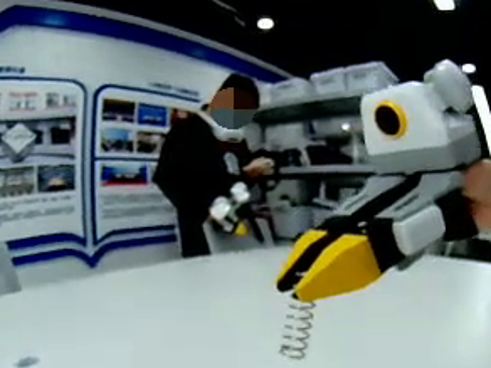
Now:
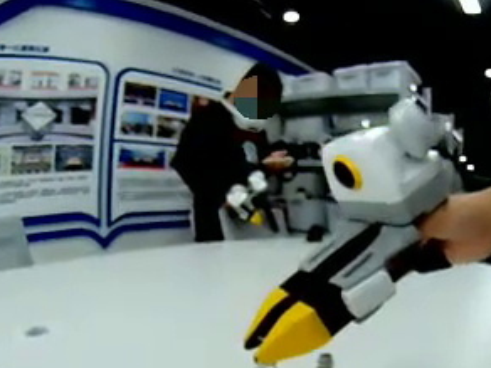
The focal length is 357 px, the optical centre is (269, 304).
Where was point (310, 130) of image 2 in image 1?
[290, 136]
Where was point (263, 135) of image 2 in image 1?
[243, 145]
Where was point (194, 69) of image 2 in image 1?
[171, 82]
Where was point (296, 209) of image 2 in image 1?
[281, 216]
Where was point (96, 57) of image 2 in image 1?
[73, 76]
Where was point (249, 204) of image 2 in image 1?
[233, 215]
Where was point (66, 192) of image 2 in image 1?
[50, 213]
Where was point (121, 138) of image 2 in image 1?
[102, 156]
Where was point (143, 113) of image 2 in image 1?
[123, 129]
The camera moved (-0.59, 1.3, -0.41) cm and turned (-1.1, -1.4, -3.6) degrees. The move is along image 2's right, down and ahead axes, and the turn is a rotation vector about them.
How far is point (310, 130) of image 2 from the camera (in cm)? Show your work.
Same point in image 1: (290, 136)
Lens distortion: too large to triangulate
Depth by eye ≈ 301.7 cm
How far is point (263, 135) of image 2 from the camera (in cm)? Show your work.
Same point in image 1: (243, 145)
Lens distortion: too large to triangulate
Depth by eye ≈ 172.3 cm
